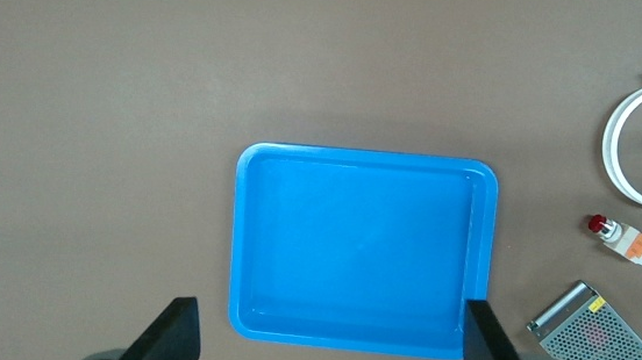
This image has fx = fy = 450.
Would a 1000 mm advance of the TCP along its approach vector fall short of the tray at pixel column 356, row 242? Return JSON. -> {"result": false}
